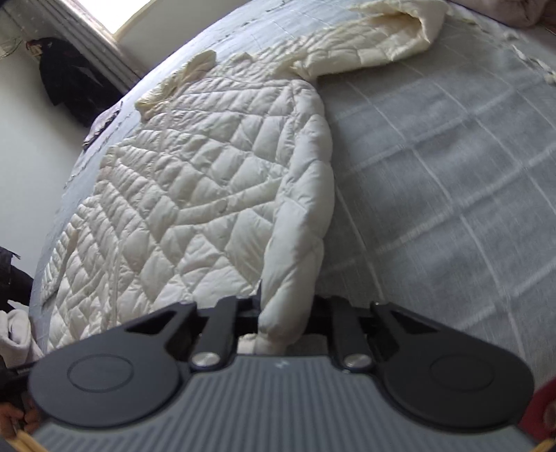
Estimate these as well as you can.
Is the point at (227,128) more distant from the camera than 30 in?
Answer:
nope
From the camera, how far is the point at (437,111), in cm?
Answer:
around 19 cm
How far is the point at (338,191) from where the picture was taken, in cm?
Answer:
around 20 cm
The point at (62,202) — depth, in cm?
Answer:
around 86 cm
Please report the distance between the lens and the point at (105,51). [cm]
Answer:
around 158 cm
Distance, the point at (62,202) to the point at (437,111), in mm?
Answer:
around 1318 mm
